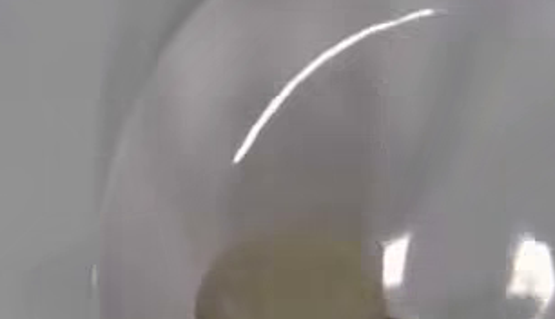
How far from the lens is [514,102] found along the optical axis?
25.2 centimetres

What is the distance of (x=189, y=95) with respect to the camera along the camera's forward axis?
0.810 ft

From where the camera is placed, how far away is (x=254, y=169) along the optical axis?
25.8 centimetres

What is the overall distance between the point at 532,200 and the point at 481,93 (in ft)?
0.17

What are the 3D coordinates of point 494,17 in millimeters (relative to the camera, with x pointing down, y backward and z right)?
(-58, -249, 89)

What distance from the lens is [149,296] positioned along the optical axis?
0.25 meters

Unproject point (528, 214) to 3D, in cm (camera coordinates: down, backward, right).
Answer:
(2.4, -25.3, 10.7)

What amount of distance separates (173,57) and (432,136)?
11.2cm

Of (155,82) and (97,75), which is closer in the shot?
(155,82)

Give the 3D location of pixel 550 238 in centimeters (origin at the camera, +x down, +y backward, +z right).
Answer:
(3.4, -25.2, 11.6)

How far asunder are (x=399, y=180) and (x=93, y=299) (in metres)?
0.15

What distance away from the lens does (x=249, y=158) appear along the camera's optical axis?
0.26 m

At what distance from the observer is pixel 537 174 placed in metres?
0.25

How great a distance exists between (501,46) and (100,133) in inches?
6.95

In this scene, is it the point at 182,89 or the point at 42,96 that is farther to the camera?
the point at 42,96

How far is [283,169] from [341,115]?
34 millimetres

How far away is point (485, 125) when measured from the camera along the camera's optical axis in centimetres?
25.3

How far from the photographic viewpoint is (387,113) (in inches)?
10.06

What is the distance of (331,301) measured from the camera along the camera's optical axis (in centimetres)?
22.3

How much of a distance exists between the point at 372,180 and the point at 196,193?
7.5 centimetres
